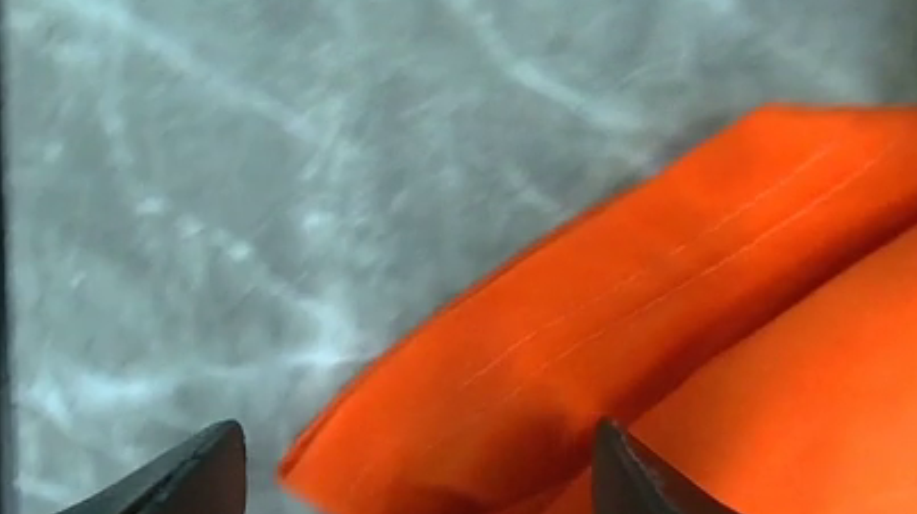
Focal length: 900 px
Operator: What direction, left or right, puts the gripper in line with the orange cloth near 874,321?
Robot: Hmm, right.
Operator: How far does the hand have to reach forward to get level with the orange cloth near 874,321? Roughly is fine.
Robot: It's 1 cm.
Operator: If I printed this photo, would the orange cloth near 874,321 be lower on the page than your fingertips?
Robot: No.
